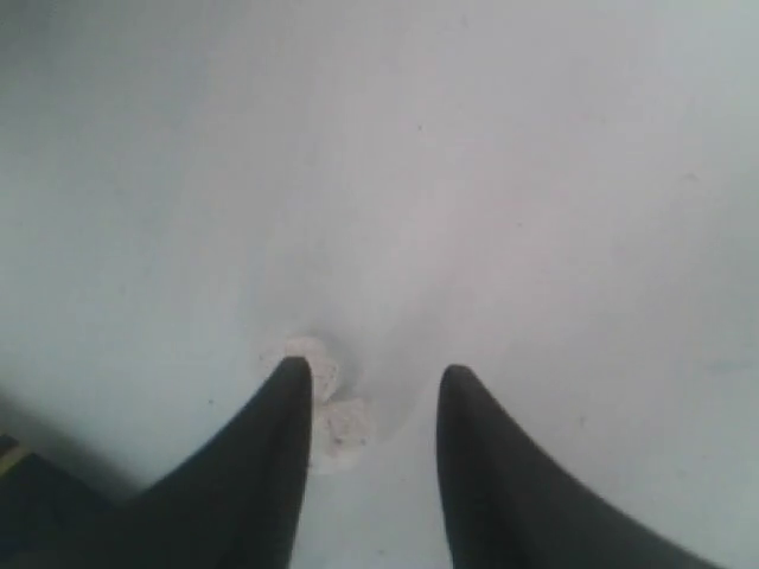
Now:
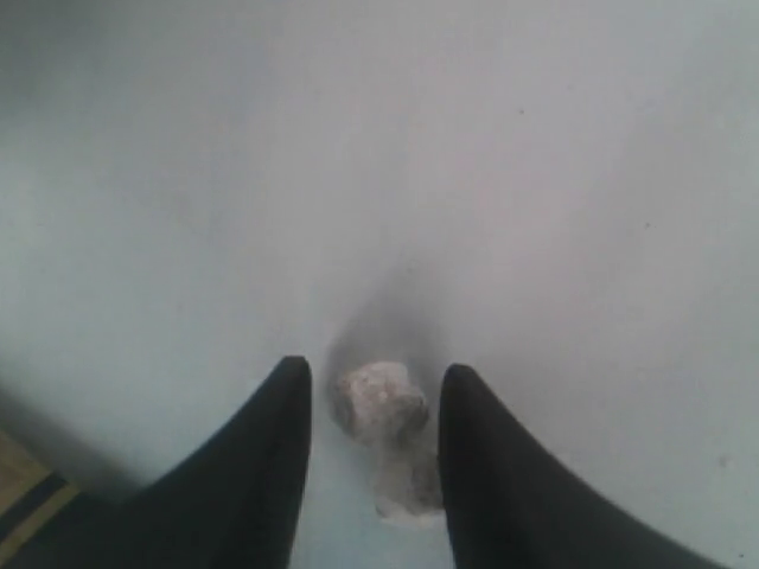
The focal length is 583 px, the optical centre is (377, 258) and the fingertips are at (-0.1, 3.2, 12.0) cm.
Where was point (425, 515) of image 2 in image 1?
[342, 456]
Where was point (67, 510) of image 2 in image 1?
[19, 466]
